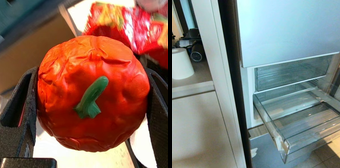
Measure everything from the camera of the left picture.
**Taking depth into account, what's the distance between the point at (17, 61) and the point at (113, 158)?
a: 1871mm b: 565mm c: 310mm d: 1028mm**
c

**What is the direct line distance between the red snack packet seen at (136, 27) and the point at (1, 21)?
a: 446mm b: 281mm**
b

**Say the depth of the point at (17, 61).
a: 864mm b: 444mm**
b

**I want to know how far the red snack packet seen at (136, 27) is from the camera.
a: 325mm b: 167mm**
a

**Given the point at (4, 11) and the point at (143, 40), return the one closer to the camera.
a: the point at (143, 40) b: the point at (4, 11)**
a

